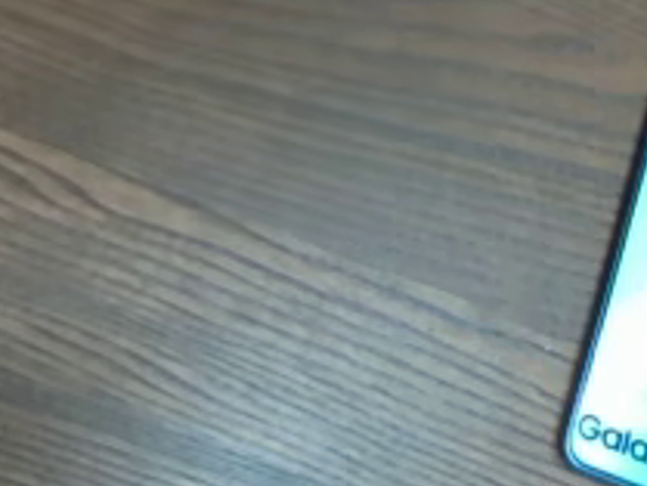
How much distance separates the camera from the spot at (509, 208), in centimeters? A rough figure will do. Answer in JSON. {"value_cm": 36}
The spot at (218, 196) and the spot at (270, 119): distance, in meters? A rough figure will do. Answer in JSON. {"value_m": 0.03}
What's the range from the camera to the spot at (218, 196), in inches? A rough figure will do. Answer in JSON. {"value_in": 13}
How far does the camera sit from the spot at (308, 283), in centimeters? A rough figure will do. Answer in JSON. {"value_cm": 34}
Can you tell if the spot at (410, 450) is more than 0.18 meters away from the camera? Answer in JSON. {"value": true}
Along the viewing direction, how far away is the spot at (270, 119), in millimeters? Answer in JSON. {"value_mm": 352}
